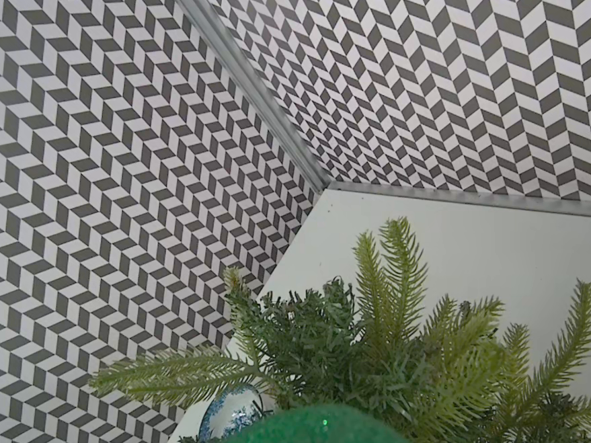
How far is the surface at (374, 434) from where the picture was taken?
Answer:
About 79 mm from the camera.
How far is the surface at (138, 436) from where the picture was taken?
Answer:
About 812 mm from the camera.
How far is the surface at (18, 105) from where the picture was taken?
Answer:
About 614 mm from the camera.
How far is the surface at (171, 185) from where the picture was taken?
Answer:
About 784 mm from the camera.
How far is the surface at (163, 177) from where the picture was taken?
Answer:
About 773 mm from the camera.
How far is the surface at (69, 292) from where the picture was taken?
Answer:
About 694 mm from the camera.
